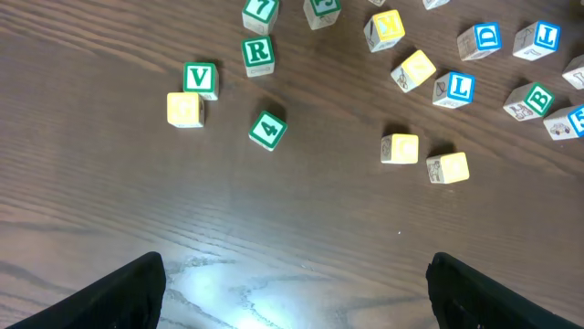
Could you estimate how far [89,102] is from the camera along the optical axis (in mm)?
311

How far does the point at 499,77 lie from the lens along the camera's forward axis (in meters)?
0.362

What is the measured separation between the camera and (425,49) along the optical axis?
0.353 metres

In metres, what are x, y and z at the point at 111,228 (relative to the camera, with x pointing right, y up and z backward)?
(-0.192, -0.066, -0.309)

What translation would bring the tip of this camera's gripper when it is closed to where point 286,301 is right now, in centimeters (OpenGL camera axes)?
(-0.7, -11.7, -23.1)

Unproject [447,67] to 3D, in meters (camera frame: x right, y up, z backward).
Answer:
(0.185, 0.118, -0.355)

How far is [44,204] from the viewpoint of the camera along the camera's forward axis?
303 millimetres

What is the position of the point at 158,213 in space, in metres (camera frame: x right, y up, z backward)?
(-0.145, -0.052, -0.314)

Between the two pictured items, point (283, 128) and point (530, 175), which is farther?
point (530, 175)

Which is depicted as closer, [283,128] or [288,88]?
[283,128]

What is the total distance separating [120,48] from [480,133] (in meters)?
0.424

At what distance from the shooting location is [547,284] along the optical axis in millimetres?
359

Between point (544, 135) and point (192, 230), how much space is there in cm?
43.7

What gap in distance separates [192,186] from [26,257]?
7.02 inches

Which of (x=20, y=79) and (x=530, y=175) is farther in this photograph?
(x=530, y=175)

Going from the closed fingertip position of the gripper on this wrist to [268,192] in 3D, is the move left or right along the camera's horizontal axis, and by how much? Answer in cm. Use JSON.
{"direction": "left", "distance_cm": 2.7}

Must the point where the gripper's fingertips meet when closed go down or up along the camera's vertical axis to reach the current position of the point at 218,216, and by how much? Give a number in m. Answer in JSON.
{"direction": "down", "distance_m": 0.022}

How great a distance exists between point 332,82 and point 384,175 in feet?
0.400

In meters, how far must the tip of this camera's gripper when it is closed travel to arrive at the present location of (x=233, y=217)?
0.238

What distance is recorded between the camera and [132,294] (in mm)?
79

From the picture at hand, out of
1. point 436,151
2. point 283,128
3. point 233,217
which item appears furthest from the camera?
point 436,151

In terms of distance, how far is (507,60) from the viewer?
1.195ft

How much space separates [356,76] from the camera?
343 mm

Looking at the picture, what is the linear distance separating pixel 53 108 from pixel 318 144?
284 millimetres

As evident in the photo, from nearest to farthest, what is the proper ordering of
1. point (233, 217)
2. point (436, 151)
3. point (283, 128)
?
point (283, 128) → point (233, 217) → point (436, 151)

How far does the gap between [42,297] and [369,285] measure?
1.129 feet

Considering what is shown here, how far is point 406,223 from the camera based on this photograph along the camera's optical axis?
0.343 m
